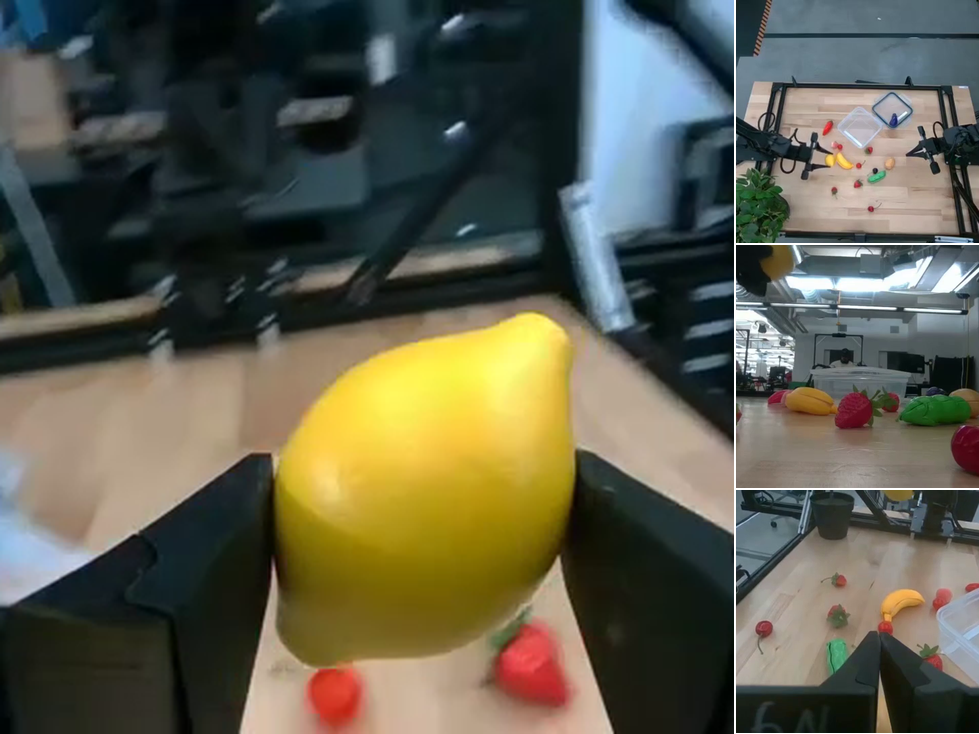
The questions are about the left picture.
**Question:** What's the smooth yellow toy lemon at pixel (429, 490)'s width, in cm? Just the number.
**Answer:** 4.1

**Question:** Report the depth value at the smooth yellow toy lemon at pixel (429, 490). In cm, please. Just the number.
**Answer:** 8.3

